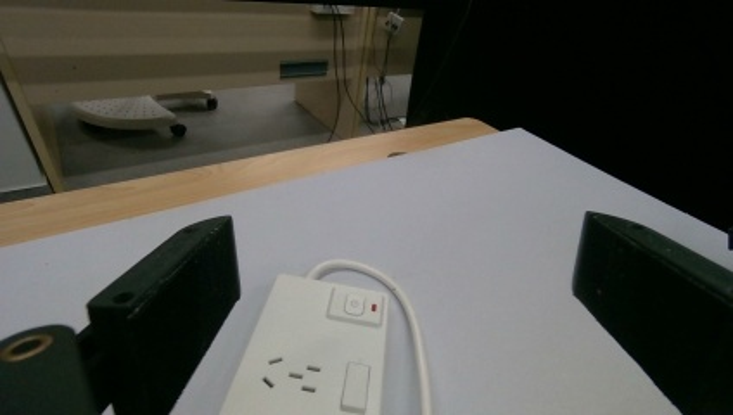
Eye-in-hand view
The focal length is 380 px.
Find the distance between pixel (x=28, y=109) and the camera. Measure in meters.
1.074 m
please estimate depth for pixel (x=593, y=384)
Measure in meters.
0.269 m
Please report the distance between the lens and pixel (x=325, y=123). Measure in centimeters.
192.4 cm
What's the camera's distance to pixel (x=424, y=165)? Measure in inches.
19.6 in
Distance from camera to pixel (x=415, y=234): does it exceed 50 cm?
No
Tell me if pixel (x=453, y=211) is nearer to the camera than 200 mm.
No
